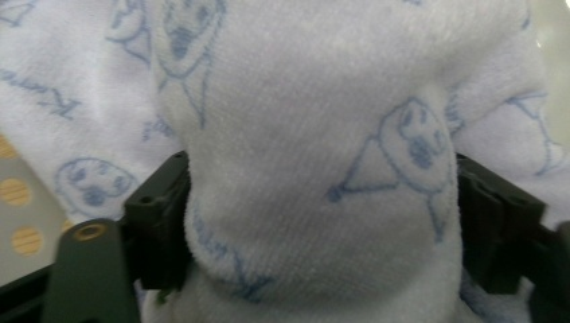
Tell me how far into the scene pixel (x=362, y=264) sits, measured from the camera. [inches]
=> 2.5 inches
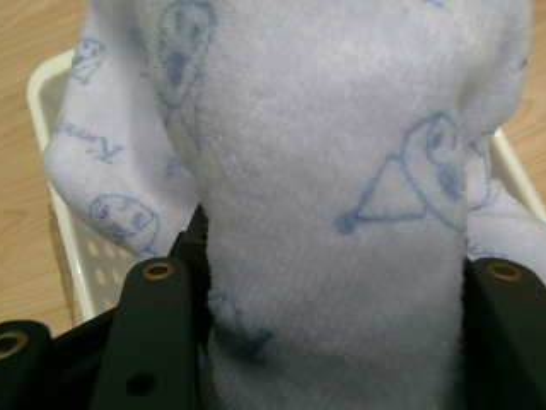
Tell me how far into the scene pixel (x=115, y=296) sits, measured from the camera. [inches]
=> 7.5 inches
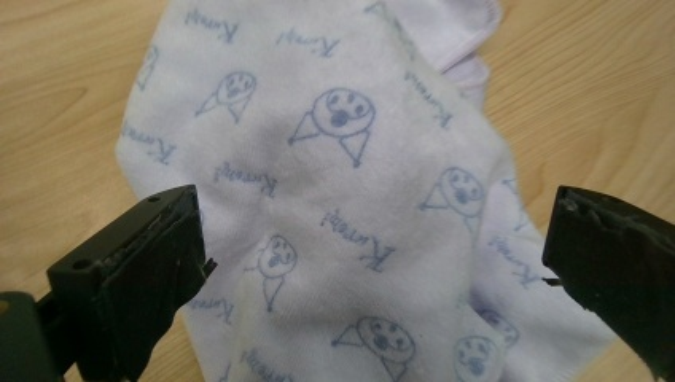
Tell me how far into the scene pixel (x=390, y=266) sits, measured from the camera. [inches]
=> 4.3 inches
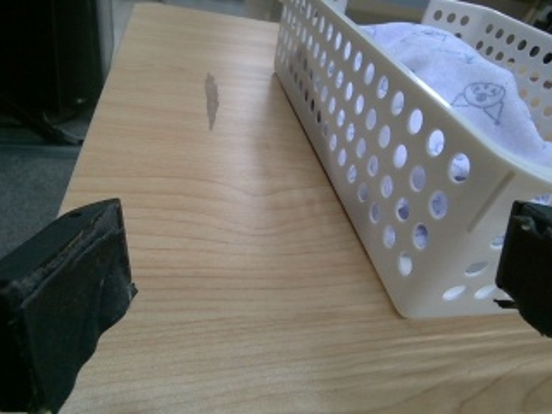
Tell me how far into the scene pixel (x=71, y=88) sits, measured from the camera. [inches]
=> 46.9 inches
